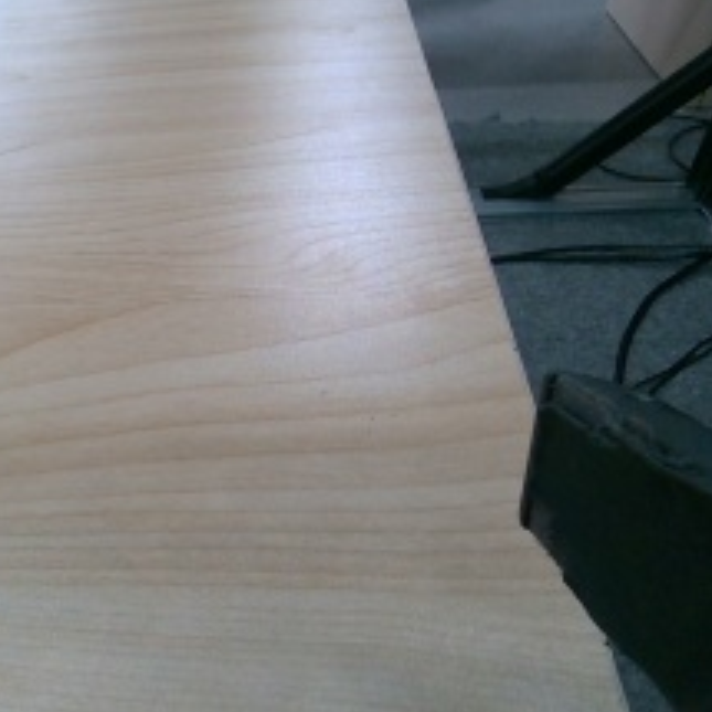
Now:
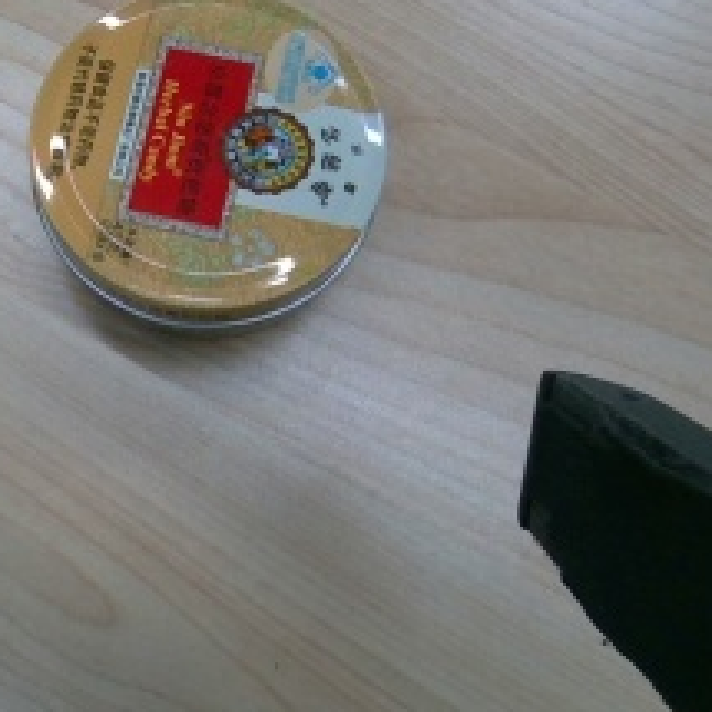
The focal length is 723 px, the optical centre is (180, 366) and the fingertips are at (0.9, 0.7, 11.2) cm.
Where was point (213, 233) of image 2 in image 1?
out of view
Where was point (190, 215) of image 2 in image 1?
out of view
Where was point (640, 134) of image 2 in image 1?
[125, 259]
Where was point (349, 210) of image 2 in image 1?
out of view
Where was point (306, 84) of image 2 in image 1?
out of view
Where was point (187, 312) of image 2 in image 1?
out of view
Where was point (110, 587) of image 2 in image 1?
out of view
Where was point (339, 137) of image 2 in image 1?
out of view
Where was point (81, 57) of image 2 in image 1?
out of view
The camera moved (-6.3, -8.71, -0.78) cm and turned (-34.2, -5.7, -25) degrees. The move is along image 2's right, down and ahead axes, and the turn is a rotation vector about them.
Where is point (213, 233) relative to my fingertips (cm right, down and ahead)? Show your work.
Match in image 1: out of view, so can't triangulate
Depth ≈ 13.4 cm
Right of the camera = (x − centre x) × depth / focal length = (213 − 180) × 13.4 / 723 = 0.6 cm
Down from the camera = (y − centre y) × depth / focal length = (233 − 366) × 13.4 / 723 = -2.5 cm
From the fingertips = (right, down, depth) − fingertips = (0.6, -2.5, 13.4) − (0.9, 0.7, 11.2) = (-0.3, -3.2, 2.2) cm
Between the fingers? no
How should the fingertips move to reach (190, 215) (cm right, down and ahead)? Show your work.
Match in image 1: out of view, so can't triangulate
Depth ≈ 13.4 cm
Right of the camera = (x − centre x) × depth / focal length = (190 − 180) × 13.4 / 723 = 0.2 cm
Down from the camera = (y − centre y) × depth / focal length = (215 − 366) × 13.4 / 723 = -2.8 cm
From the fingertips = (right, down, depth) − fingertips = (0.2, -2.8, 13.4) − (0.9, 0.7, 11.2) = (-0.7, -3.5, 2.2) cm
Between the fingers? no
